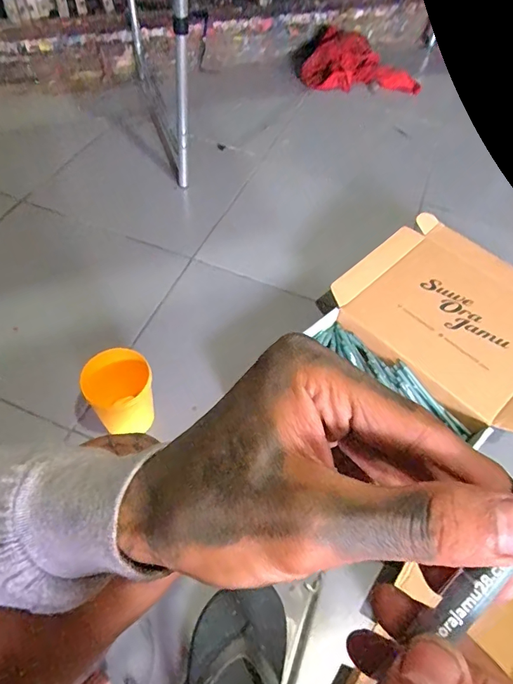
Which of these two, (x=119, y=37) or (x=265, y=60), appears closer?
(x=119, y=37)

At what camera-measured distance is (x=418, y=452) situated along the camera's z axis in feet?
0.46

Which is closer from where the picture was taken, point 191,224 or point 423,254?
point 423,254

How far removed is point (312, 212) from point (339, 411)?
1.16 metres

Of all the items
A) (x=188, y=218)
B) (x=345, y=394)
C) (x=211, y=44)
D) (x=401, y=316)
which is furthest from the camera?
(x=211, y=44)

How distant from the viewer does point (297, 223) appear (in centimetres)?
122.5

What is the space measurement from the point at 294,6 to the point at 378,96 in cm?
36.8

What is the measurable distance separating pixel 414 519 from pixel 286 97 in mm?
1405

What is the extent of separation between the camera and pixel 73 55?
3.759 feet

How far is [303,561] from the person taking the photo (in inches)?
4.88

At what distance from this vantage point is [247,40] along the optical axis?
1.27 meters

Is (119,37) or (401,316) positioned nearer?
(401,316)

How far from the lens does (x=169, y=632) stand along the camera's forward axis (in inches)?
20.63

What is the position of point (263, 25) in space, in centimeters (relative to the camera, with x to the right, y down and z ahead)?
(2.0, -88.3, 122.9)

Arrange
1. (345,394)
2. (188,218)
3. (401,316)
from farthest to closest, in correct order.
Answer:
1. (188,218)
2. (401,316)
3. (345,394)

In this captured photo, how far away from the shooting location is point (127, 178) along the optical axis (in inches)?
44.08

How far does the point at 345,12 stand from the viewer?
50.45 inches

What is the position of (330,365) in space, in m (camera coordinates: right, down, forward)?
(0.025, 0.008, 0.149)

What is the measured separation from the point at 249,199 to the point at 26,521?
1.07 meters

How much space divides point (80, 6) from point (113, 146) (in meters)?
0.40

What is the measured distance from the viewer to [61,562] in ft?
0.58

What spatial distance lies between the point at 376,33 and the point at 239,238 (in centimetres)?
79.2

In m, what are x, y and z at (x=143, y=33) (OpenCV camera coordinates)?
(-0.293, -0.802, 1.146)
